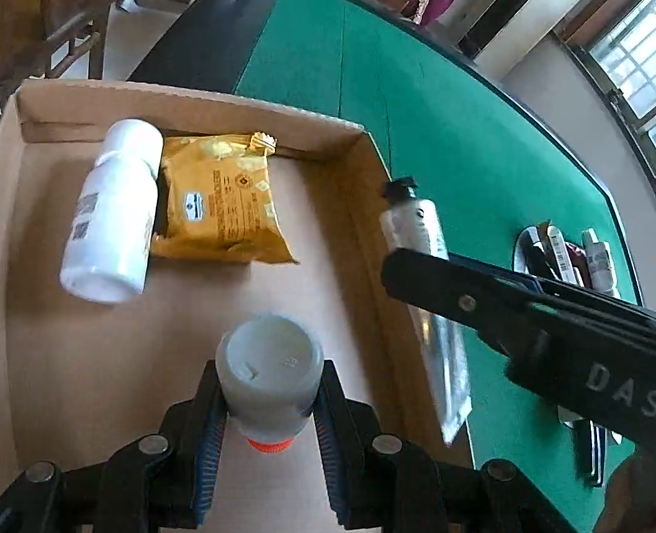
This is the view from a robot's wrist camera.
farther item, pixel (268, 208) vs pixel (539, 87)	Pixel (539, 87).
measured depth of pixel (312, 497)	15.3 centimeters.
deeper of pixel (416, 257) and pixel (101, 135)	Pixel (101, 135).
real distance pixel (416, 257) to pixel (38, 69)	76.3 centimeters.
